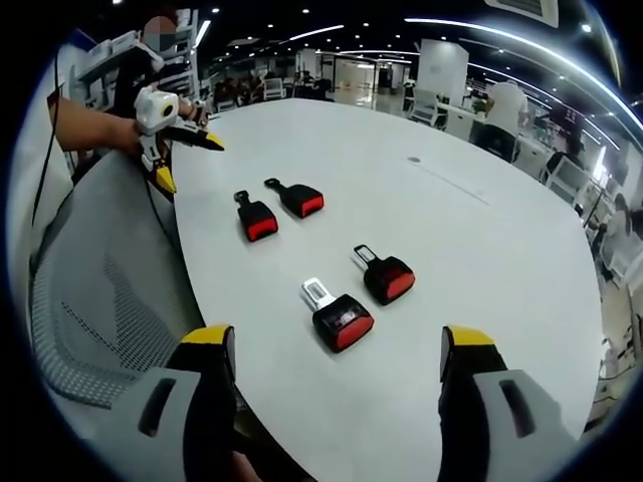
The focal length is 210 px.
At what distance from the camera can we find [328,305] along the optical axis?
22.1 centimetres

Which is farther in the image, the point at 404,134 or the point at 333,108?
the point at 333,108

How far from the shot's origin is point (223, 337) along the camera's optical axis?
8.9 cm

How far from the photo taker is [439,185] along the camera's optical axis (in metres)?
0.52

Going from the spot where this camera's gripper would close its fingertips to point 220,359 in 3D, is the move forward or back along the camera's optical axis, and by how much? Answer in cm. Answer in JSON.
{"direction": "back", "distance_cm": 5.4}

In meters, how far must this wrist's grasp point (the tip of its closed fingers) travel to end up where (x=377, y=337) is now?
0.12

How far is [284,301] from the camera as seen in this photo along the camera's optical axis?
251 millimetres

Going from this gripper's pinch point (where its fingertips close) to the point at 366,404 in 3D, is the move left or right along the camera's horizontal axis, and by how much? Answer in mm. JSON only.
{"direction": "right", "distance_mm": 34}

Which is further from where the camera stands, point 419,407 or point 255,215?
point 255,215

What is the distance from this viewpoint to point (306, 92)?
156.18 inches

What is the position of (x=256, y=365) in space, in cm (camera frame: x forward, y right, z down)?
(18.9, -7.5, 13.0)

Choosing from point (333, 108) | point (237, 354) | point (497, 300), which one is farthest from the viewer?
point (333, 108)

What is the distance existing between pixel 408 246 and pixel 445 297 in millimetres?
107

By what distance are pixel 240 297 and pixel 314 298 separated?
96mm

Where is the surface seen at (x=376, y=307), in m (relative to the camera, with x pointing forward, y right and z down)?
(0.248, 0.060, 0.081)

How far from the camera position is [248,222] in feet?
1.02

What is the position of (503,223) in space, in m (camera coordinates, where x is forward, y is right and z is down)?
(0.406, 0.448, -0.046)

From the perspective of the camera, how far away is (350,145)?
2.239 feet

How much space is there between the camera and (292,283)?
0.27m

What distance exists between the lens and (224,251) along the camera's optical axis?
30.9 cm

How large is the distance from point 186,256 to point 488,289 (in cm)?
49.3

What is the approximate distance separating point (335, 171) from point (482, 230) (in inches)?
15.26

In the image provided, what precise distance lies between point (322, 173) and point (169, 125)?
1.229 ft

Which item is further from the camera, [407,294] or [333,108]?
[333,108]

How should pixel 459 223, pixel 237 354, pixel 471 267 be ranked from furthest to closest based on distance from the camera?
pixel 459 223
pixel 471 267
pixel 237 354

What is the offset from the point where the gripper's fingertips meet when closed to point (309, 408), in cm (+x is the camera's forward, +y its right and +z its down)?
(3.3, -2.1, 9.9)

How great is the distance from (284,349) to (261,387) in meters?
0.05
